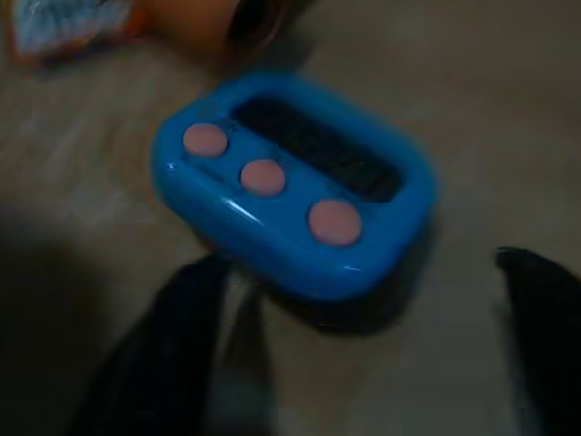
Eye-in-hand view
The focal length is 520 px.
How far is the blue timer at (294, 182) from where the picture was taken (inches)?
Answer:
Approx. 5 in.
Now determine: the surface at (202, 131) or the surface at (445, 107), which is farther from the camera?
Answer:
The surface at (445, 107).
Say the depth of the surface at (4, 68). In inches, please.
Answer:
Approx. 7 in.
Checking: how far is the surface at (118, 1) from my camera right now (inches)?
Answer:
Approx. 7 in.
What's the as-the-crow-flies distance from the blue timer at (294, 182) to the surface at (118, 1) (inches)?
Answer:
Approx. 4 in.
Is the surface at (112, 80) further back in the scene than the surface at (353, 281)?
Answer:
Yes.
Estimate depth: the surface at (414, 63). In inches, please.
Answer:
Approx. 7 in.
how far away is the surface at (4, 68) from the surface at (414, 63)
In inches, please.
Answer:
Approx. 6 in.
